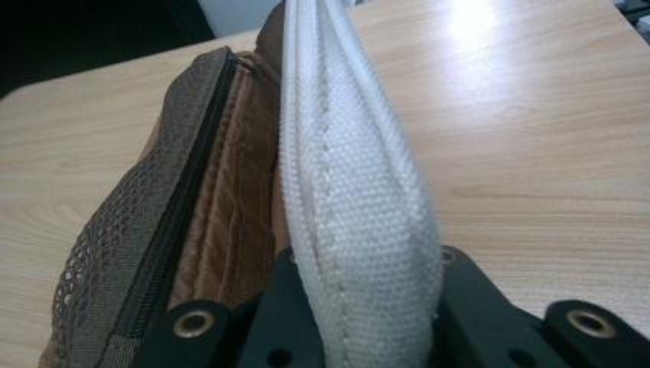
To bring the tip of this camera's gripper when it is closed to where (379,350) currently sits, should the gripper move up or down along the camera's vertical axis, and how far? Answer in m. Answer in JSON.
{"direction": "down", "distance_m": 0.024}

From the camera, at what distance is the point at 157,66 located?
1.420 ft

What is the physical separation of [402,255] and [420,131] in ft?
0.521

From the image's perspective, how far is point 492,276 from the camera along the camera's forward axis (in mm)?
139

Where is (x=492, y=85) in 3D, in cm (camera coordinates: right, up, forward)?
(10.9, 6.4, 21.5)

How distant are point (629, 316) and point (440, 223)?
73 millimetres

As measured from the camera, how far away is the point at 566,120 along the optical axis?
0.588ft

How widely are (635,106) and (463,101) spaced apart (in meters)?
0.084

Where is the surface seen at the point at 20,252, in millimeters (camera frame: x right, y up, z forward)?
(-230, -52, 251)

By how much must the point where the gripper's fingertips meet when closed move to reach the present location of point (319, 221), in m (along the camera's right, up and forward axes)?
(-0.010, -0.001, -0.047)

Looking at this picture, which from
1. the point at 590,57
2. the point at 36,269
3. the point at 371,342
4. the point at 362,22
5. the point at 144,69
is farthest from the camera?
the point at 144,69

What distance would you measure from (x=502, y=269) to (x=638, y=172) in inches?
3.10

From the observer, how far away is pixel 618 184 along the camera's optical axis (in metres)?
0.148

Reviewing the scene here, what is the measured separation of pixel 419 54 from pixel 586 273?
7.69 inches

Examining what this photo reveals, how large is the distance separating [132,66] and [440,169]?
0.462 m

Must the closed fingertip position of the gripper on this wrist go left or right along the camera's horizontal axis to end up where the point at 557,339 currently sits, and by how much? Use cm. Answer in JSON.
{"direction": "right", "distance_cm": 3.1}

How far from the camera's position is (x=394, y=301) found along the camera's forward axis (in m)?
0.061

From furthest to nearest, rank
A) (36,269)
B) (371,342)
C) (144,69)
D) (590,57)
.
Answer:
(144,69) > (36,269) > (590,57) > (371,342)

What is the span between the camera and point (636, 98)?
17.5 centimetres

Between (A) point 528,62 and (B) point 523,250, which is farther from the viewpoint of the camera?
(A) point 528,62

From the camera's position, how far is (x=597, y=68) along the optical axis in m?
0.197

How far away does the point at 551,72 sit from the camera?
0.677 feet

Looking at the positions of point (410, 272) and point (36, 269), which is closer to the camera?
point (410, 272)

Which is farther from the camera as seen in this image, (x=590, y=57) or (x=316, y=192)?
(x=590, y=57)

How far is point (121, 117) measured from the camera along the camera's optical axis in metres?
0.360

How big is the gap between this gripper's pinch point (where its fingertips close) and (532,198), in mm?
100

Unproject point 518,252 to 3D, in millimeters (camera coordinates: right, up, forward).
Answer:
(83, -29, 142)
